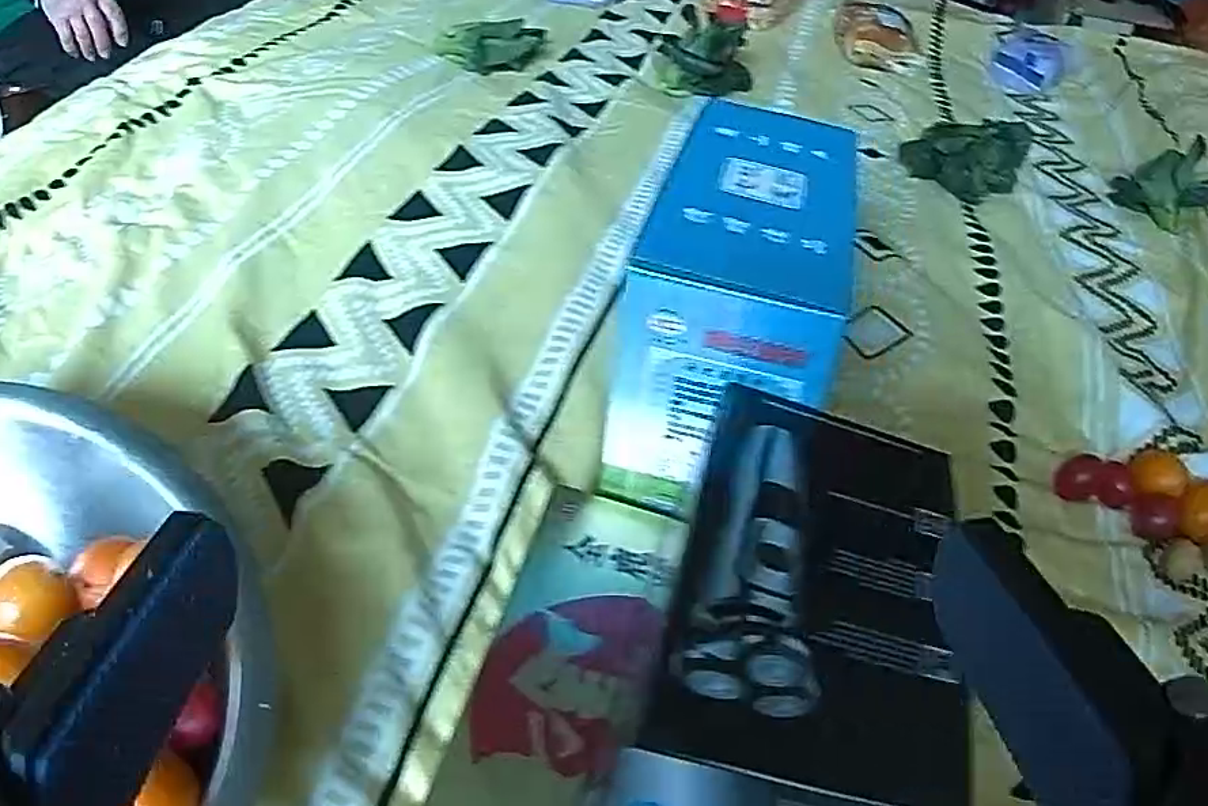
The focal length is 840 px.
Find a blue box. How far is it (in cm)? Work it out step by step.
Pixel: (742, 258)
Opposite edges: (624, 289), (841, 339)
Size in the image = √((841 - 624)² + (339 - 289)²) = 223 px
Physical size ≈ 7.8 cm
Distance from the camera = focal length · physical size / size in the image = 840 · 7.8 / 223 = 29.4 cm
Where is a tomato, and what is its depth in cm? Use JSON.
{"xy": [1082, 473], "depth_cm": 40.0}
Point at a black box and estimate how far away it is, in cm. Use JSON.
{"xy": [787, 793], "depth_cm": 16.6}
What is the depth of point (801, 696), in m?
0.191
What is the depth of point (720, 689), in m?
0.190
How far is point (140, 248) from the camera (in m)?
0.512
